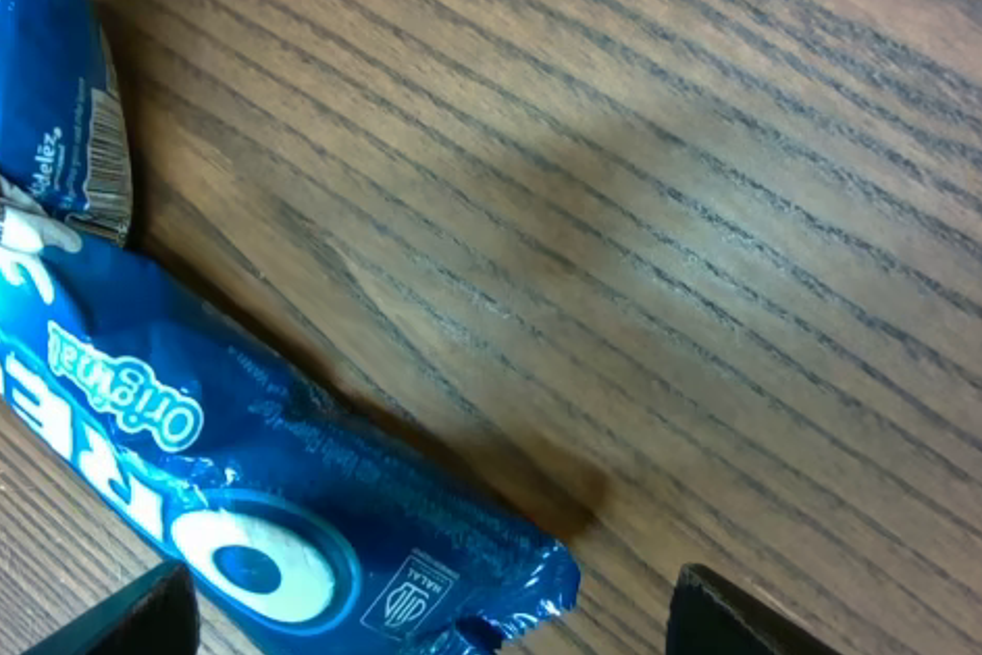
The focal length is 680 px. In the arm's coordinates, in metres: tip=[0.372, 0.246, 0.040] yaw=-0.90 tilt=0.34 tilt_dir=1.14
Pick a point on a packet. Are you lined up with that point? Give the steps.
Packet: pixel (377, 574)
Spot straight below the gripper: (448, 539)
Gap right in the image ~ -0.012 m
Gap up in the image ~ -0.006 m
Image right, in the arm's axes = (cos(yaw), sin(yaw)) = (cos(-0.90), sin(-0.90)) = (0.622, -0.783)
Image up, in the arm's axes = (-sin(yaw), cos(yaw)) = (0.783, 0.622)
Move = gap right * image right + gap up * image up = -0.012 * (0.622, -0.783) + (-0.006) * (0.783, 0.622) = (-0.012, 0.006) m
Target = tip + move = (0.372, 0.246) + (-0.012, 0.006) = (0.360, 0.252) m
Distance to move = sqrt((-0.012)**2 + 0.006**2) = 0.013 m
Lined up (within 0.02 m)? 0.013 < 0.02, so yes
